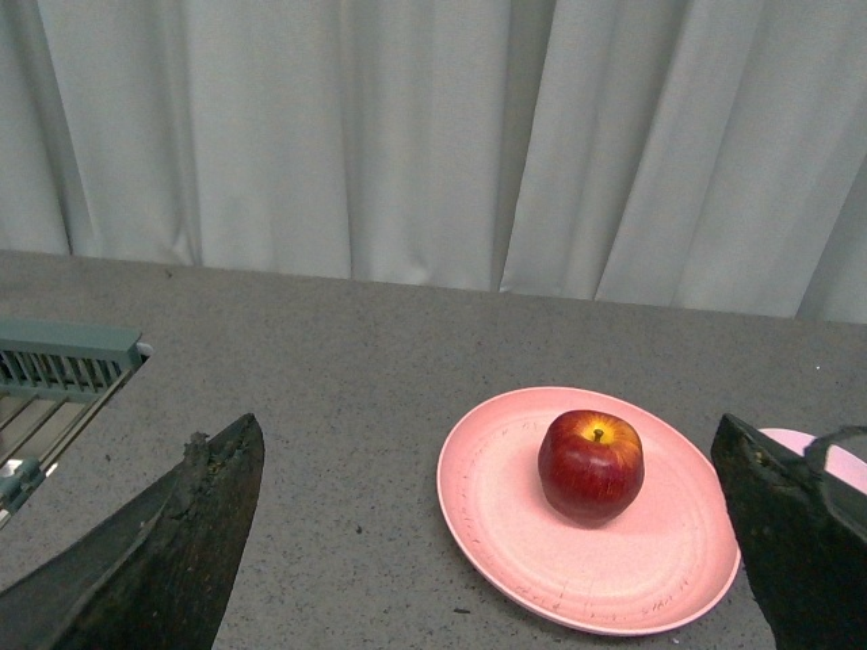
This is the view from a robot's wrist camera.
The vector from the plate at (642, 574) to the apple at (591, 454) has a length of 95 mm.
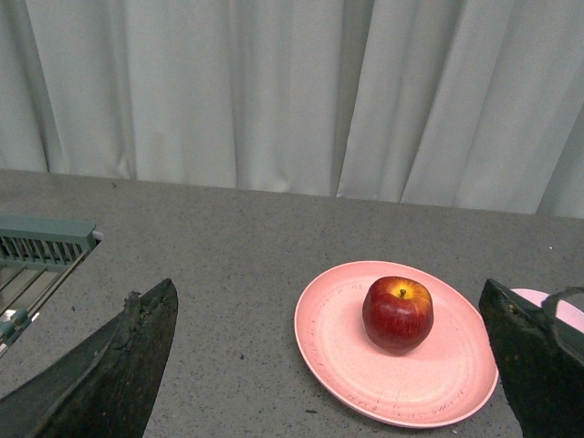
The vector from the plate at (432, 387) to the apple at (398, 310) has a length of 92 mm.
